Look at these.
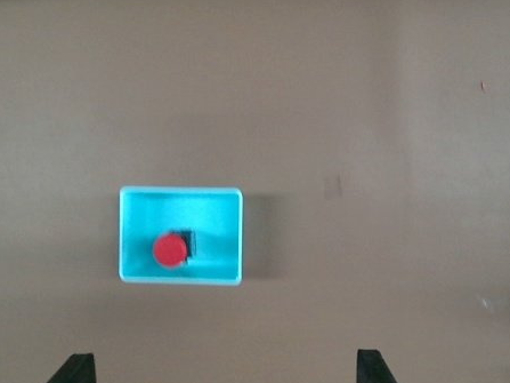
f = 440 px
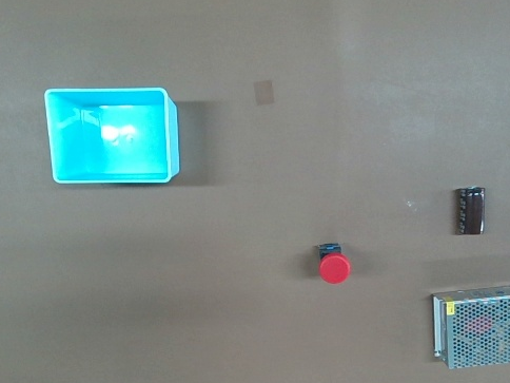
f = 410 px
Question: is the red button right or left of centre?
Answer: right

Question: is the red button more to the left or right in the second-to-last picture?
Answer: left

